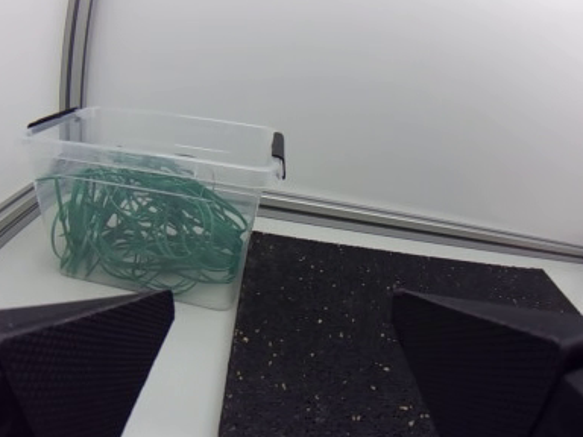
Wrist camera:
1. Tell me the distance from the viewpoint to the surface at (216, 282). [millimeters] A rough figure will do. Use a full sentence.
From the lens, the surface at (216, 282) is about 351 millimeters away.
2. Please tell me the depth of the bin at (152, 202) as seen from the camera. [millimeters] A rough figure will do. Use a full sentence.
Relative to the camera, the bin at (152, 202) sits at a depth of 300 millimeters.
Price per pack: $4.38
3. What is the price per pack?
$4.38
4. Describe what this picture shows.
A clear plastic bin holding a tangle of green bands stands beside a black speckled mat on a white surface, with two dark gripper fingers in the foreground.
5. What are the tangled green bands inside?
A clear plastic bin
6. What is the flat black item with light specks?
A mat
7. How far are the bin at (152, 202) and the surface at (79, 49) from each other? [millimeters] A rough figure will do. Use a full sentence.
The real-world distance between the bin at (152, 202) and the surface at (79, 49) is approximately 406 millimeters.
